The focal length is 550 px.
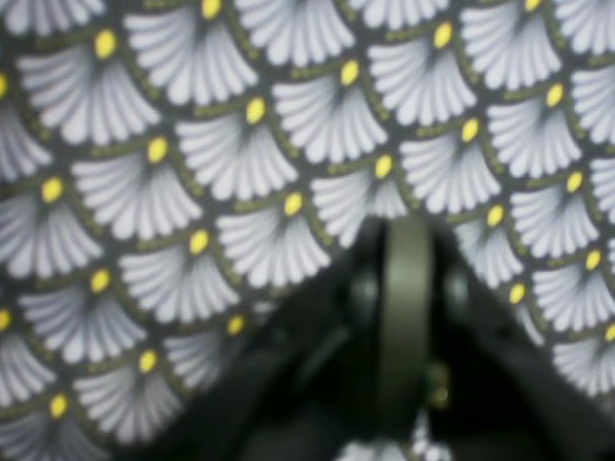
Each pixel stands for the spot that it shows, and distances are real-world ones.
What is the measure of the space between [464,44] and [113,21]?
0.304 ft

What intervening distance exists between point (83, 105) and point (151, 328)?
0.063 m

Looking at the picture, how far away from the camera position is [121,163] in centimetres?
15.8

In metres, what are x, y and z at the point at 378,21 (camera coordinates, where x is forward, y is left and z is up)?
(0.154, -0.020, 0.057)

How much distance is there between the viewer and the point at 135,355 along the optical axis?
0.549ft

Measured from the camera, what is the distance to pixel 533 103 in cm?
15.9

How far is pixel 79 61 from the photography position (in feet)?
0.504

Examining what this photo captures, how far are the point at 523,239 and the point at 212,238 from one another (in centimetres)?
9.5

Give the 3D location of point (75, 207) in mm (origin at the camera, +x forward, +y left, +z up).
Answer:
(159, 61, 5)

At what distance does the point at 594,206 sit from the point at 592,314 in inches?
1.44

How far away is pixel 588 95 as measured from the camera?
159 millimetres

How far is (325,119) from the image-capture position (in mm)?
159

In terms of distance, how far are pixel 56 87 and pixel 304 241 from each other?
0.074 metres

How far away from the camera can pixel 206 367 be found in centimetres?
16.8

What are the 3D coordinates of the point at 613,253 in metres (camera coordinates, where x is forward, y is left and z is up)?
(0.167, -0.101, -0.007)

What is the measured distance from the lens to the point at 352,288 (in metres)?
0.098

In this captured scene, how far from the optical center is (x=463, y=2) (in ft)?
0.505

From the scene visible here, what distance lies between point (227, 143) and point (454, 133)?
65 mm
